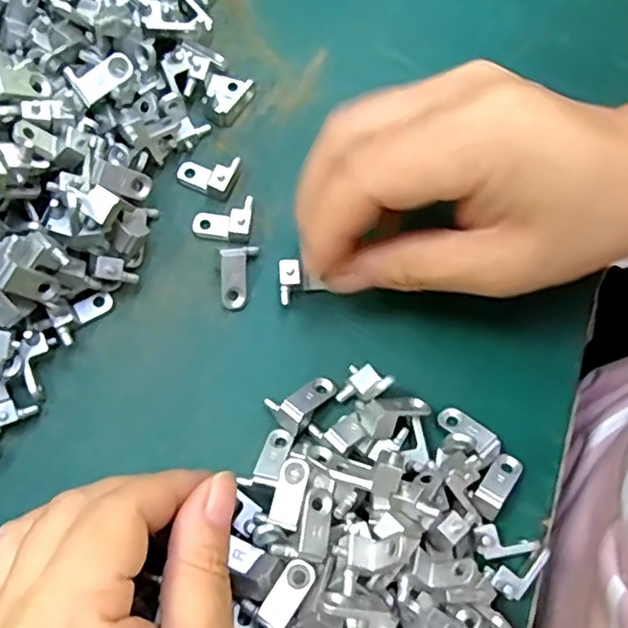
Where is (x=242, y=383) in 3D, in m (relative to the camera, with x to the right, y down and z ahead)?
(-0.027, 0.026, 0.241)

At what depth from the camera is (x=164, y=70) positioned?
0.843 feet

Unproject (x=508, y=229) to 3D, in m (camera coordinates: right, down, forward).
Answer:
(0.058, -0.025, 0.199)

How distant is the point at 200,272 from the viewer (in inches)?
9.94

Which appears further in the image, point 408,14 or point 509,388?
point 408,14

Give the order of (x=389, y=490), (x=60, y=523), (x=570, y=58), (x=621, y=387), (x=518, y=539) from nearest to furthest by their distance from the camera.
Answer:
1. (x=60, y=523)
2. (x=389, y=490)
3. (x=518, y=539)
4. (x=570, y=58)
5. (x=621, y=387)

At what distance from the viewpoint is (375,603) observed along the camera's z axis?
19.7cm

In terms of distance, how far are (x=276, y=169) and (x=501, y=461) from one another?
143 mm

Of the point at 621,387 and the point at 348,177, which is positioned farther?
the point at 621,387

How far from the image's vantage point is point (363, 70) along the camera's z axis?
0.281 meters

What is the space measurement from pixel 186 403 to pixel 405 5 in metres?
0.202

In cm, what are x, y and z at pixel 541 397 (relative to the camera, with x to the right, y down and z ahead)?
(8.7, 3.2, 25.2)

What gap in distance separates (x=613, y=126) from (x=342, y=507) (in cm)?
14.6

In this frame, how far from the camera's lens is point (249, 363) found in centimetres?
24.4

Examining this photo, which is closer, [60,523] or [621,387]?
[60,523]

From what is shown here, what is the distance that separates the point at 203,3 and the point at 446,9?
108 millimetres

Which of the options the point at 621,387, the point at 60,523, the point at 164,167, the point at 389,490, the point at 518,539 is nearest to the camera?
the point at 60,523

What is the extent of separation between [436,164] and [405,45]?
0.127 meters

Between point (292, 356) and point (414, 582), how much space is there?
90 millimetres

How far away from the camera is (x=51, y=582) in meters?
0.157

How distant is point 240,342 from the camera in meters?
0.246

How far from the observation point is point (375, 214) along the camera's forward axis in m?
0.199

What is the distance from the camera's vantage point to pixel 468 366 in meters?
0.253
